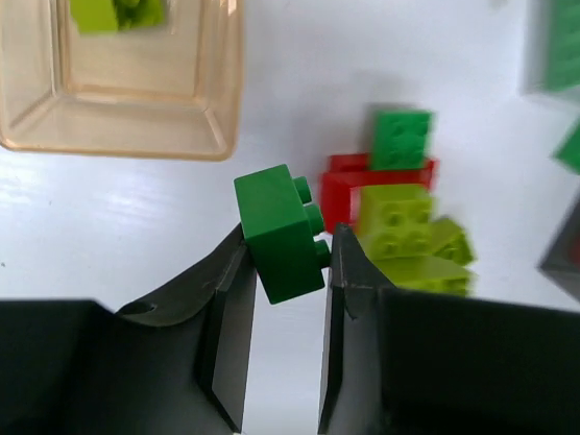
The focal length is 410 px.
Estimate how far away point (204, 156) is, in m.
0.160
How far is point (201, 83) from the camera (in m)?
0.209
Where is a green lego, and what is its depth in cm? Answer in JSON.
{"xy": [281, 228], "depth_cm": 12.6}
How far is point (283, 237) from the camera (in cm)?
12.7
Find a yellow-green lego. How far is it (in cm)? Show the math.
Location: (394, 211)
Edges: (394, 185), (394, 258)
Size in pixels = 258 - 185 = 73 px
Real size ≈ 3.6 cm
Depth = focal length * real size / size in pixels = 410 * 3.6 / 73 = 20.2 cm
